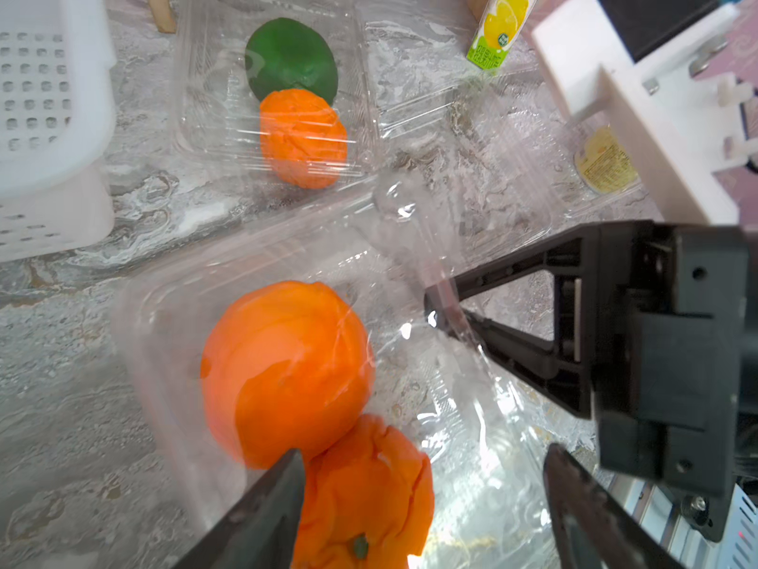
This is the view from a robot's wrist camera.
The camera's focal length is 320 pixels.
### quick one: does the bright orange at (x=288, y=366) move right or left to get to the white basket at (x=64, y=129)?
left

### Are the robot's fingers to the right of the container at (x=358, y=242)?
Yes

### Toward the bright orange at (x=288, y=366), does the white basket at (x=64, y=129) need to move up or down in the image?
down

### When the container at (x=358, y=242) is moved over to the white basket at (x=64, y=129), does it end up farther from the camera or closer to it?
closer

